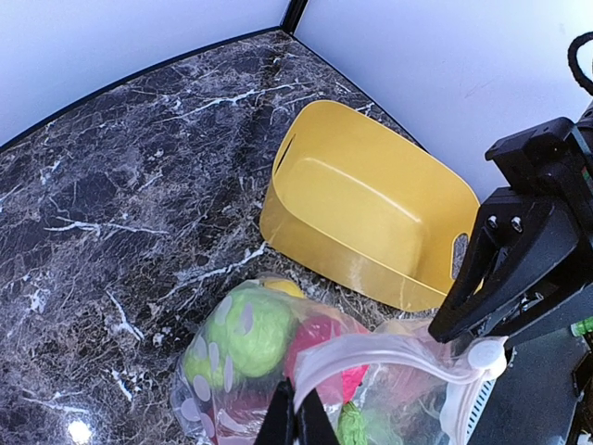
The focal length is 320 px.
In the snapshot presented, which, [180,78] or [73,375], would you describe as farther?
[180,78]

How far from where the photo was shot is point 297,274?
41.6 cm

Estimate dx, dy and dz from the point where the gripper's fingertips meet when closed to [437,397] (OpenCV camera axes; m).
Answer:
(0.063, 0.022, 0.022)

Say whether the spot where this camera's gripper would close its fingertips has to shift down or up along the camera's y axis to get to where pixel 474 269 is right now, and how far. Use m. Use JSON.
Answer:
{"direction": "up", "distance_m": 0.031}

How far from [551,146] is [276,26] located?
0.780 m

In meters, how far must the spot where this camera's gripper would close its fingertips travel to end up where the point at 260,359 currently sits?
0.129

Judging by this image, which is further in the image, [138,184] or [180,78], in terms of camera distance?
[180,78]

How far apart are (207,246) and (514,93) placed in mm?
635

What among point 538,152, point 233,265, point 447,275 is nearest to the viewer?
point 538,152

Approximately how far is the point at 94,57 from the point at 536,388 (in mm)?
1034

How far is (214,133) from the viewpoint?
473mm

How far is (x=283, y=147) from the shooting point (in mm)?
359

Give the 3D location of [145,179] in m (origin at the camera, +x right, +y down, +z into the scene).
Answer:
(-0.196, -0.061, 0.402)

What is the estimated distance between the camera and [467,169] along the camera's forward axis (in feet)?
2.161

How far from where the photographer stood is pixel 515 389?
44.1 cm

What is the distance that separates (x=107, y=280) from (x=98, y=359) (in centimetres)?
9.4

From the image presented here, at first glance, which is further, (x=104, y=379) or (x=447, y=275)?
(x=447, y=275)

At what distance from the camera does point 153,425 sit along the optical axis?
10.99 inches

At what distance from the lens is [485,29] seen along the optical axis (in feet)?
1.487

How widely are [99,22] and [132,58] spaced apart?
0.111m

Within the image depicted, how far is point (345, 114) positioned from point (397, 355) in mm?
380

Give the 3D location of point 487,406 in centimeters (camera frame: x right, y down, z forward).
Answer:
(34.3, 31.4, 40.9)

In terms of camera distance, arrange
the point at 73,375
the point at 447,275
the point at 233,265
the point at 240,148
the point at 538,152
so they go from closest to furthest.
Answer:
the point at 538,152
the point at 73,375
the point at 233,265
the point at 447,275
the point at 240,148

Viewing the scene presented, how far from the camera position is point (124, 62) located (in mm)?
458

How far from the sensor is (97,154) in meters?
0.393

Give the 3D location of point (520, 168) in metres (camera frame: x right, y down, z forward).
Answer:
(0.109, -0.026, 0.120)

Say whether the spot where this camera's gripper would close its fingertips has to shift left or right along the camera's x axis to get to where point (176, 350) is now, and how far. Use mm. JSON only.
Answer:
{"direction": "left", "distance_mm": 129}
